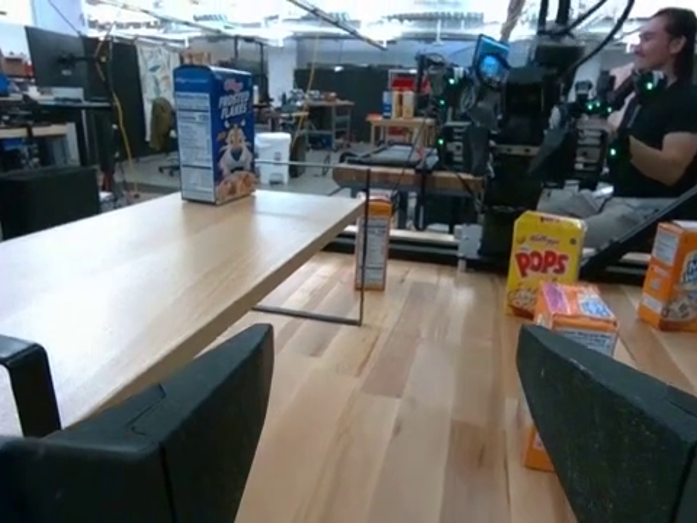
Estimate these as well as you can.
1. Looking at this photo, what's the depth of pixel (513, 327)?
55.2 cm
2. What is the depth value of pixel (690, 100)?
168.3 cm
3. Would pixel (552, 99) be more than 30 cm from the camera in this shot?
yes
